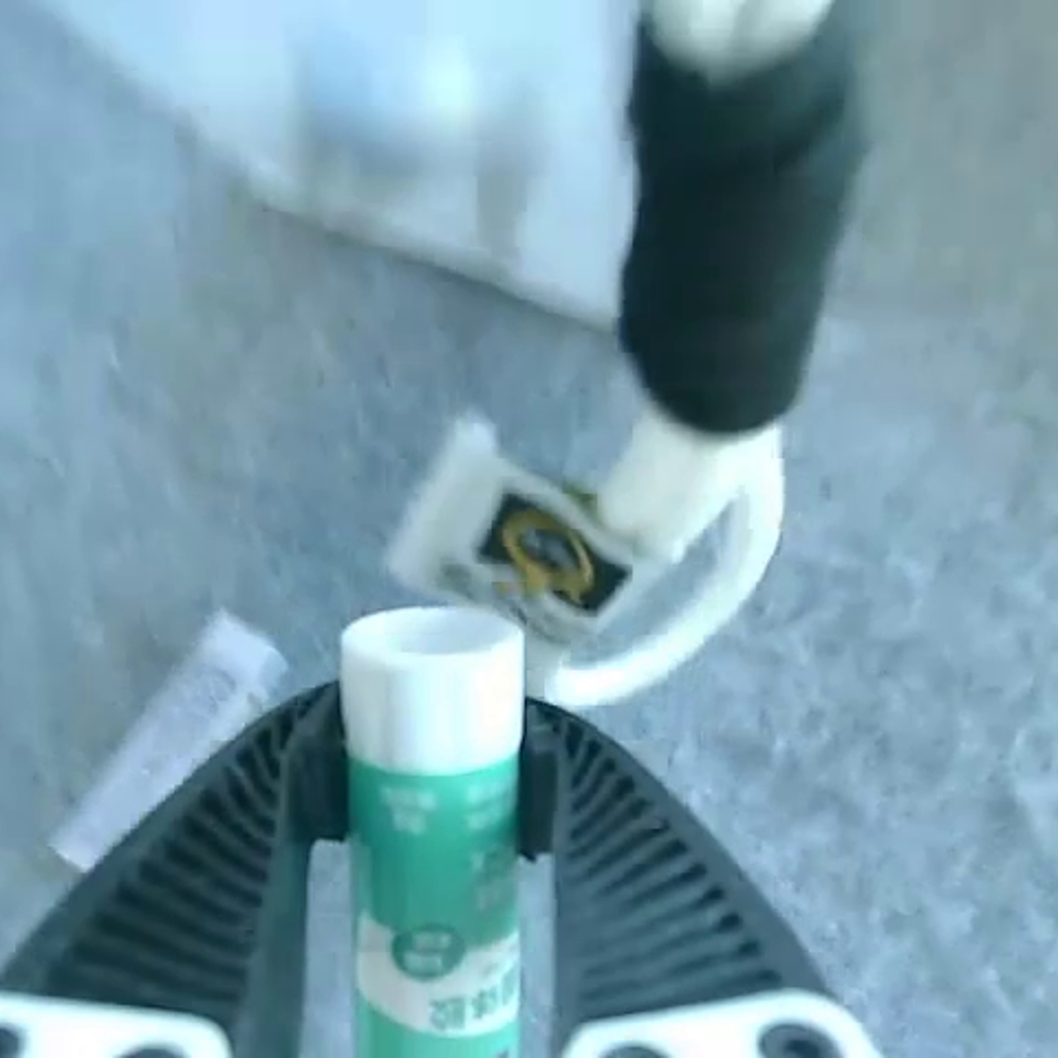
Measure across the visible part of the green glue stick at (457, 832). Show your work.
Actual size: about 2.0 cm
Edge pixels: (351, 832), (516, 832)
Apparent size = 516 - 351 = 165 px
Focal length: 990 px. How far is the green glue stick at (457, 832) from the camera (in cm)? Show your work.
Depth = focal length * actual size / apparent size = 990 * 2.0 / 165 = 12.0 cm
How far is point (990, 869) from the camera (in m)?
0.211
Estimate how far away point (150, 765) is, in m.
0.226
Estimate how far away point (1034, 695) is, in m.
0.225
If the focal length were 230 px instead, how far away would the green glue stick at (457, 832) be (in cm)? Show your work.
Depth = focal length * actual size / apparent size = 230 * 2.0 / 165 = 2.8 cm
